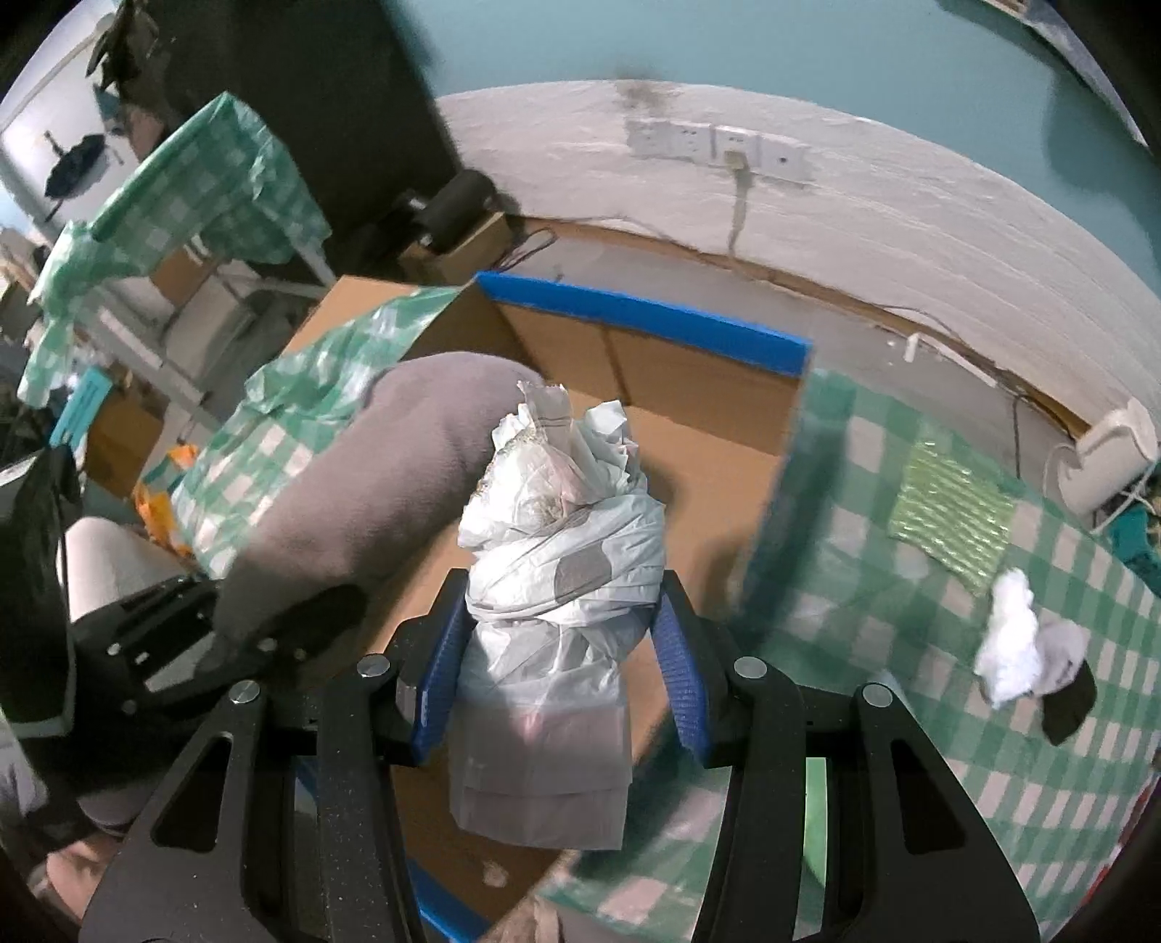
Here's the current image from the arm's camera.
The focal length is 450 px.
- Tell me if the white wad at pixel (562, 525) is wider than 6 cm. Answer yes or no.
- No
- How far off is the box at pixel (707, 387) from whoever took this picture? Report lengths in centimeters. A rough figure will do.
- 25 cm
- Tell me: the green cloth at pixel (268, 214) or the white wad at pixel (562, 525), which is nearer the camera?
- The white wad
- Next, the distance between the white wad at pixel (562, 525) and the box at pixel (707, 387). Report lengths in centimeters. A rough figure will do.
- 19 cm
